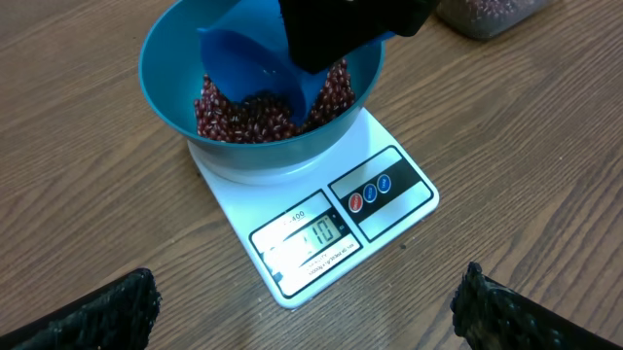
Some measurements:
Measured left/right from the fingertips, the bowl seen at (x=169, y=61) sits 10.9 cm to the left.
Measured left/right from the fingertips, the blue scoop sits 4.1 cm to the left.
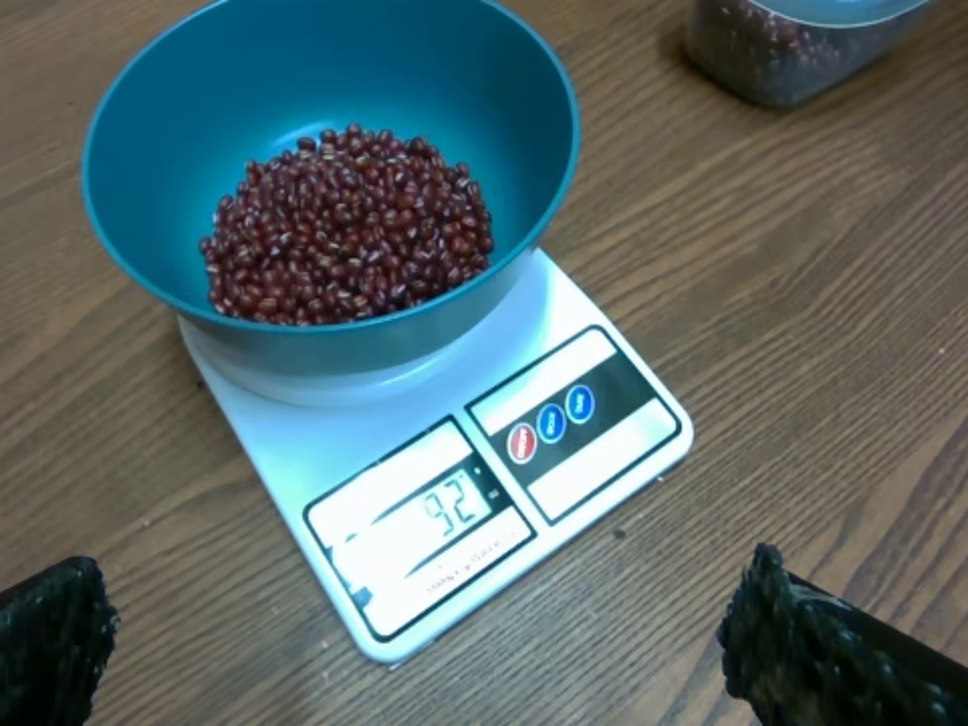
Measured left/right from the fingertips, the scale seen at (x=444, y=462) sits 0.5 cm to the right.
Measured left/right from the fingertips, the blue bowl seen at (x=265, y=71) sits 7.0 cm to the left.
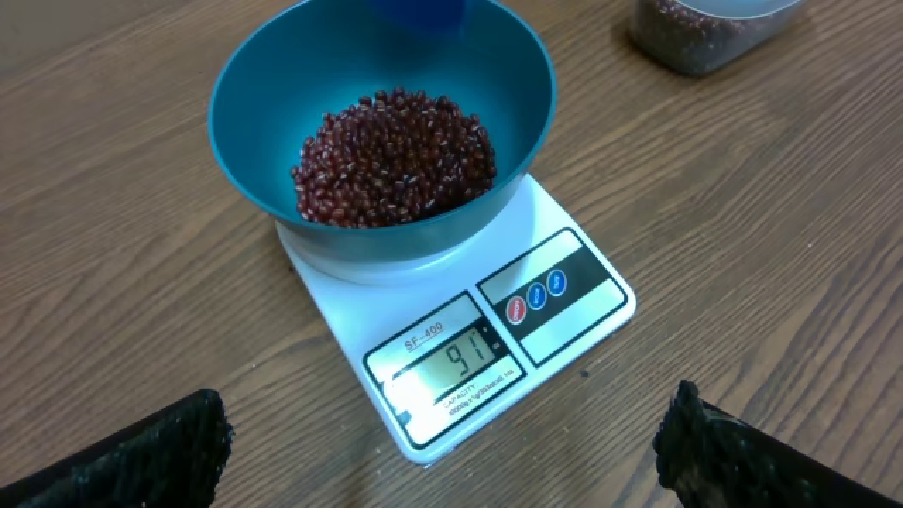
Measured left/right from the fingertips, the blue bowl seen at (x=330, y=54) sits 7.4 cm to the left.
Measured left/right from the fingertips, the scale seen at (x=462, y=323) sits 0.5 cm to the right.
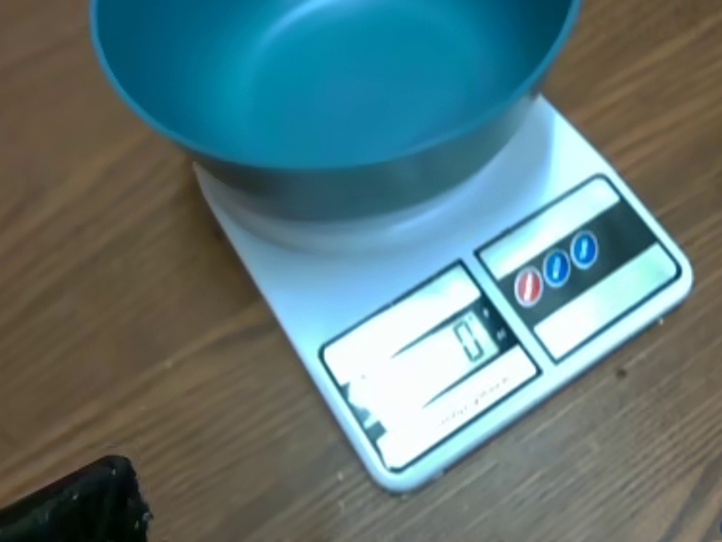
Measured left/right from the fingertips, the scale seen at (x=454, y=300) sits 0.2 cm to the right.
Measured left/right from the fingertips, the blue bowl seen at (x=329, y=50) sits 5.4 cm to the left.
